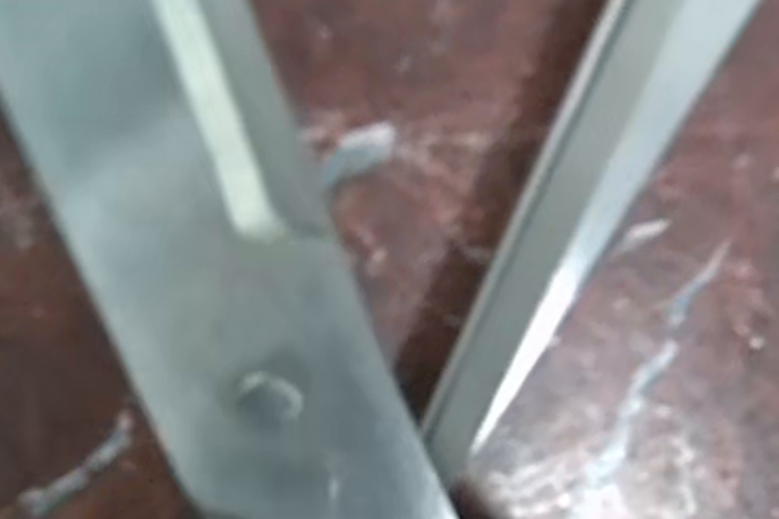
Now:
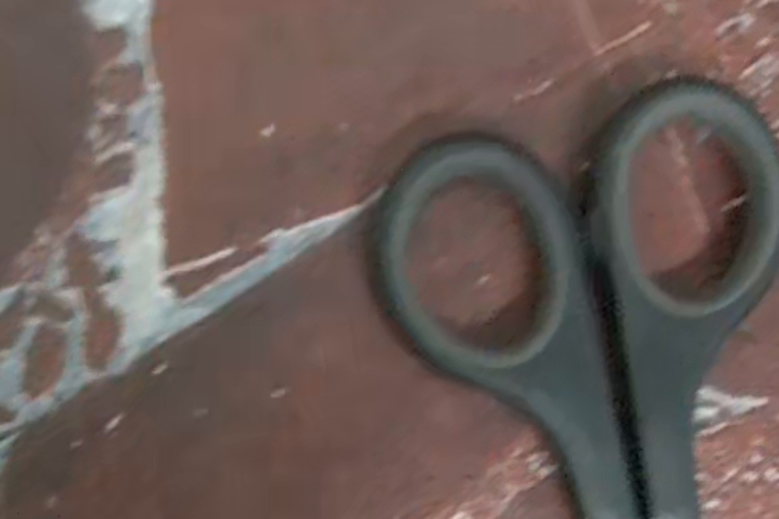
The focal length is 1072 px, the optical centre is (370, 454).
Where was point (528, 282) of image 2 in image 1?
out of view
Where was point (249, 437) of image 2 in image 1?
out of view
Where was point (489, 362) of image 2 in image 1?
out of view
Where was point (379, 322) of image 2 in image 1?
out of view
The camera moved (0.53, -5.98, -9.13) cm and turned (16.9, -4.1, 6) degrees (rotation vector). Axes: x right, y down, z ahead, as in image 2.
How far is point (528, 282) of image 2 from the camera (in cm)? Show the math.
In image 1: out of view, so can't triangulate
Depth by eye ≈ 17.0 cm
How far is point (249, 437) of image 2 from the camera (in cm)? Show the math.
In image 1: out of view, so can't triangulate
Depth by eye ≈ 16.7 cm
